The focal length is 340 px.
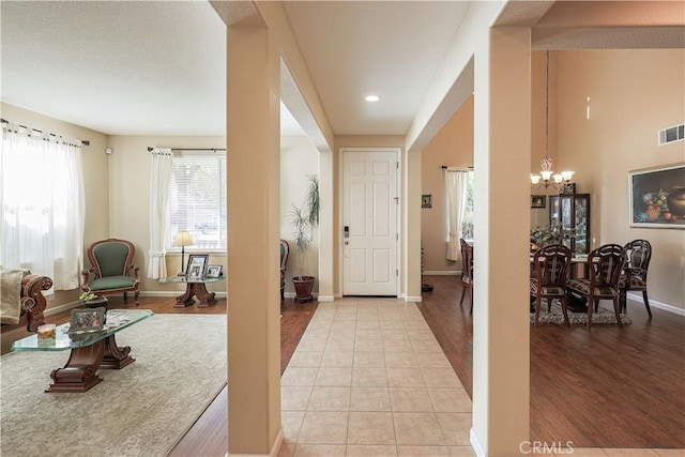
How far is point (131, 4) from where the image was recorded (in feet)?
7.21

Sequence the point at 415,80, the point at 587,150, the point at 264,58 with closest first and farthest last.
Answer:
the point at 264,58, the point at 415,80, the point at 587,150

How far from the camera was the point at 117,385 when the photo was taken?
103 inches

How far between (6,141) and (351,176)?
4.34 metres

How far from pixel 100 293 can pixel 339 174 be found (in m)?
3.84

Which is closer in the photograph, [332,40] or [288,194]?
[332,40]

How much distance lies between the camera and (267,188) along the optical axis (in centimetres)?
173

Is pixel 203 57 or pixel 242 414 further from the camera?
pixel 203 57

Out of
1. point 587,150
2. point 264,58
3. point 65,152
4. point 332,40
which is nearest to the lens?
point 264,58

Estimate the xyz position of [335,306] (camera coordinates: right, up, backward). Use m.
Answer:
(-0.10, -1.14, -4.98)

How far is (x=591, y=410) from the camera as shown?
2240mm

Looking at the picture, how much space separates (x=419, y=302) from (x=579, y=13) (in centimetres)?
413

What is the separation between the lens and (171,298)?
565 centimetres

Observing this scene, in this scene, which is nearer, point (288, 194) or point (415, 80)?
point (415, 80)

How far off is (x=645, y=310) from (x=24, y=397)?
6.88m

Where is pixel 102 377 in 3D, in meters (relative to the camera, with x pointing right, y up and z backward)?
(-1.94, -1.20, -2.75)

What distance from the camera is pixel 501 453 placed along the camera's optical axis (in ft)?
5.64

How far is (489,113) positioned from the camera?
1710mm

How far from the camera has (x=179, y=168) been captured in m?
5.64

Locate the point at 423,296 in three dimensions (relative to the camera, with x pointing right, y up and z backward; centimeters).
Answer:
(134, -113, -562)

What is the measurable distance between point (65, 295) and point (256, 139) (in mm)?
4968

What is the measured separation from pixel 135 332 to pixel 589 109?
8.31 metres

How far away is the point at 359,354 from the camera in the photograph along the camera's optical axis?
319 cm
